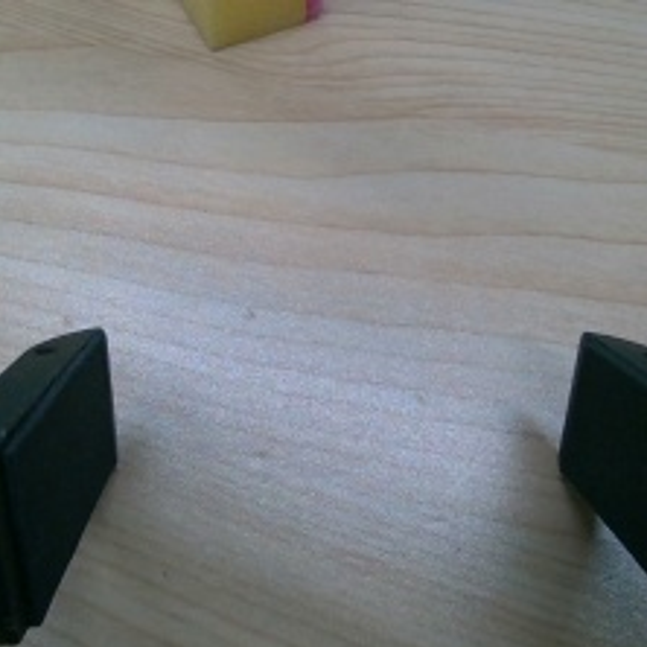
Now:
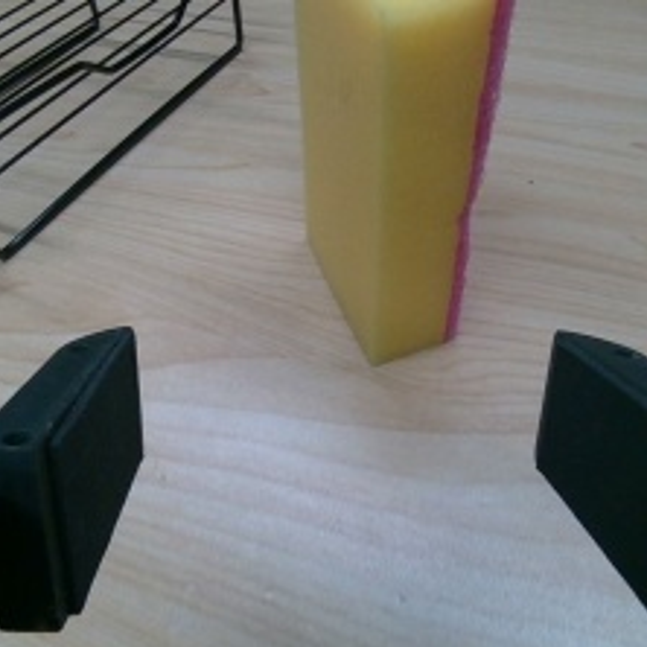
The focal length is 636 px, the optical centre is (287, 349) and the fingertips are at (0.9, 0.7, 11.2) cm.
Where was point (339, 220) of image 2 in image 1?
out of view
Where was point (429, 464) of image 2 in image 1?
[289, 158]
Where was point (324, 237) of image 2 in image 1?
out of view
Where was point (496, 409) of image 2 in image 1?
[376, 93]
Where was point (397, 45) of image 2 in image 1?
out of view
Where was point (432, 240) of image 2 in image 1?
out of view
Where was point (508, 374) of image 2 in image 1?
[390, 54]
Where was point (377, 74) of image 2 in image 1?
out of view
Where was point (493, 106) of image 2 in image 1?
out of view
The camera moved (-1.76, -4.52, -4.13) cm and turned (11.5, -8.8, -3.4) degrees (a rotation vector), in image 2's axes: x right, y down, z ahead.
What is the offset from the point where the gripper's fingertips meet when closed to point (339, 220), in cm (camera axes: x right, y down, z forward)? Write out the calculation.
In image 1: out of view, so can't triangulate
Depth ≈ 19.4 cm
Right of the camera = (x - centre x) * depth / focal length = (339 - 287) * 19.4 / 636 = 1.6 cm
Down from the camera = (y - centre y) * depth / focal length = (220 - 349) * 19.4 / 636 = -3.9 cm
Offset = (right, down, depth) - fingertips = (1.6, -3.9, 19.4) - (0.9, 0.7, 11.2) = (0.7, -4.6, 8.2) cm
Would the fingertips close on that exact spot? no
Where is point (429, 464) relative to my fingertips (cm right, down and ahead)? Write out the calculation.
In image 1: (289, 158)
Lens distortion: small
Corrected for the turn = (289, 158) rotated by (-11.5, 8.8, 3.4) degrees = (393, 293)
Shift in y = 293 - 464 = -171 px
Pixels from centre = 293 - 349 = -56 px
Depth = (focal length * move down - pixels from centre * move ahead) / shift = (636 * (-4.52) - (-56) * (-4.13)) / (-171) = (-2874.72 - 231.28) / (-171) = -3106 / (-171) = 18.2 cm
Right of the camera = (x - centre x) * depth / focal length = (429 - 287) * 18.2 / 636 = 4.1 cm
Down from the camera = (y - centre y) * depth / focal length = (464 - 349) * 18.2 / 636 = 3.3 cm
Offset = (right, down, depth) - fingertips = (4.1, 3.3, 18.2) - (0.9, 0.7, 11.2) = (3.2, 2.6, 7.0) cm
Would the fingertips close on that exact spot? no
